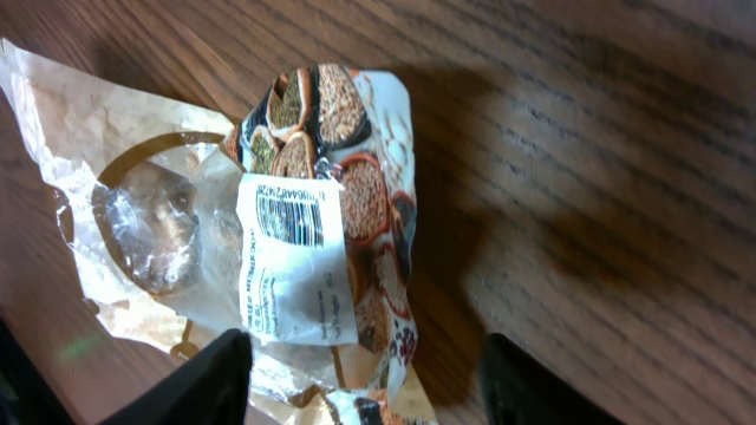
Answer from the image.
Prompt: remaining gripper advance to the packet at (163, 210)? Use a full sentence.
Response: The approach-axis offset between the TCP and the packet at (163, 210) is 5.8 centimeters.

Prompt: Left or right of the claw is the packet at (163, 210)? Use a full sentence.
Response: From the hand's current position, the packet at (163, 210) is to the left.

